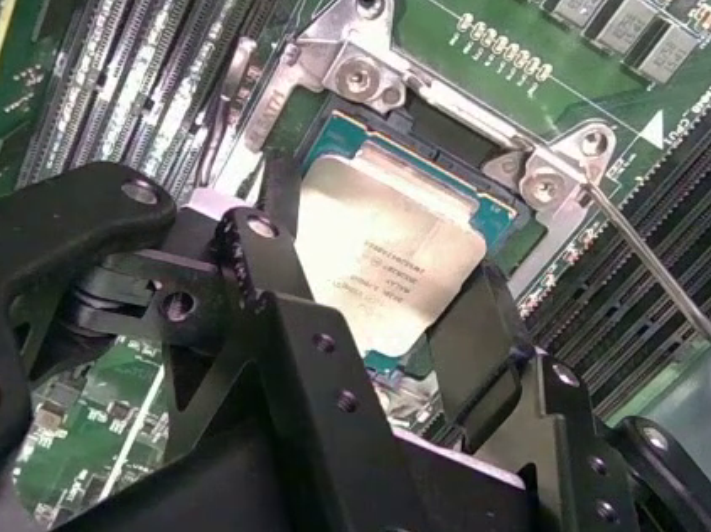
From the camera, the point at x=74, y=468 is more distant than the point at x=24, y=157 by 2.2 in.
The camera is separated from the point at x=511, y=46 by 5.3 in.
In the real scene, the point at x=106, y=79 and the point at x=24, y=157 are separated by 1.0 in, point to point.
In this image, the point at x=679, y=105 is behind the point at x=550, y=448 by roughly 1.8 in.
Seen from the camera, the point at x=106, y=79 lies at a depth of 5.4 in.
